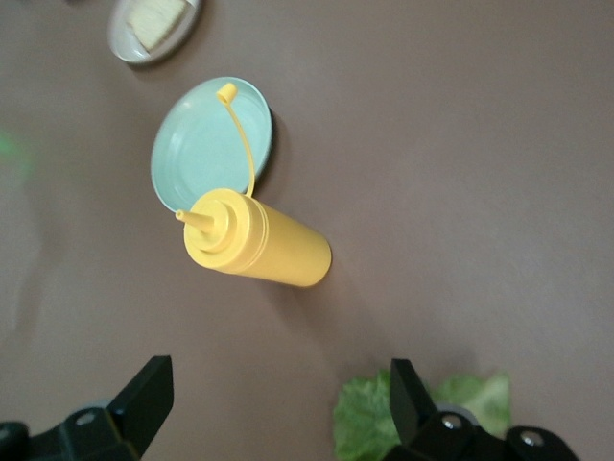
Suppose someone mistakenly exchanged the positions of the green lettuce leaf and the yellow squeeze bottle at (259,245). Would the yellow squeeze bottle at (259,245) end up on the left or right of the green lettuce leaf from this camera's view?
(A) right
(B) left
Answer:
A
Moving sideways at a steady speed, the mint-green plate at (201,144) would exit the picture slowest by heading which way, right or left?
(A) left
(B) right
Answer:
B
Which way in the image would the yellow squeeze bottle at (259,245) need to slide to cover the green lettuce leaf, right or left?
(A) right
(B) left
Answer:
A
